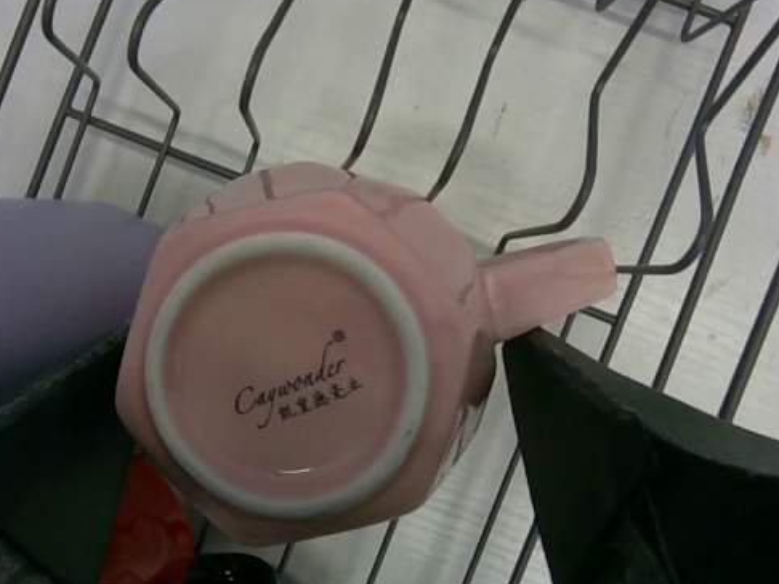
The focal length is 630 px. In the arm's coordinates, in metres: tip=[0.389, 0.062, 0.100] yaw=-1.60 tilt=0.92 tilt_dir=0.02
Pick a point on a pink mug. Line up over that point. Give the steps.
Pink mug: pixel (306, 373)
Going straight down, the gripper lands at: (323, 368)
Offset right in the image ≈ 0.002 m
Offset up in the image ≈ 0.003 m
Image right, in the arm's axes = (cos(yaw), sin(yaw)) = (cos(-1.60), sin(-1.60)) = (-0.029, -1.000)
Image up, in the arm's axes = (-sin(yaw), cos(yaw)) = (1.000, -0.029)
Move = offset right · image right + offset up · image up = 0.002 · (-0.029, -1.000) + 0.003 · (1.000, -0.029) = (0.003, -0.002) m
Target = tip + move = (0.389, 0.062) + (0.003, -0.002) = (0.392, 0.060) m
Length of the move = √(0.003² + (-0.002)²) = 0.004 m
Lined up before the move (within 0.02 m)? 0.004 < 0.02, so yes
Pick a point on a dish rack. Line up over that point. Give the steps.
Dish rack: pixel (204, 28)
Going straight down, the gripper lands at: (323, 368)
Offset right in the image ≈ -0.056 m
Offset up in the image ≈ 0.122 m
Image right, in the arm's axes = (cos(yaw), sin(yaw)) = (cos(-1.60), sin(-1.60)) = (-0.029, -1.000)
Image up, in the arm's axes = (-sin(yaw), cos(yaw)) = (1.000, -0.029)
Move = offset right · image right + offset up · image up = -0.056 · (-0.029, -1.000) + 0.122 · (1.000, -0.029) = (0.124, 0.052) m
Target = tip + move = (0.389, 0.062) + (0.124, 0.052) = (0.513, 0.114) m
Length of the move = √(0.124² + 0.052²) = 0.134 m
Lined up before the move (within 0.02 m)? 0.134 ≥ 0.02, so no
